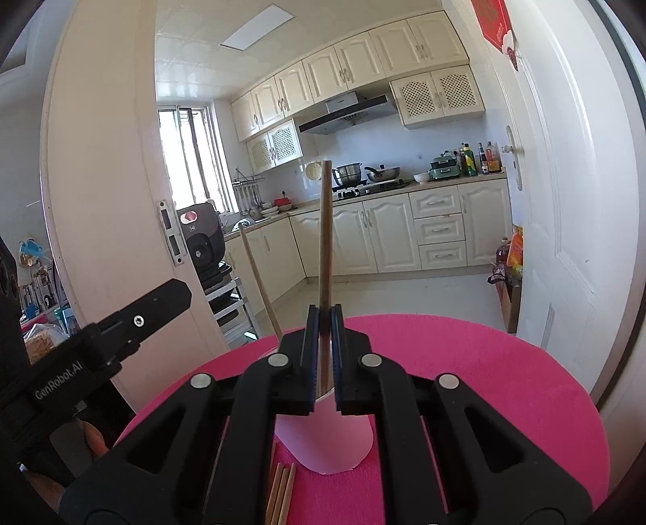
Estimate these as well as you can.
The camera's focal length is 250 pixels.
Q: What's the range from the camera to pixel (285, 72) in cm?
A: 209
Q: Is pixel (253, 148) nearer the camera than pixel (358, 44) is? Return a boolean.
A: False
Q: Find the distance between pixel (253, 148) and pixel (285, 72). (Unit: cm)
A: 101
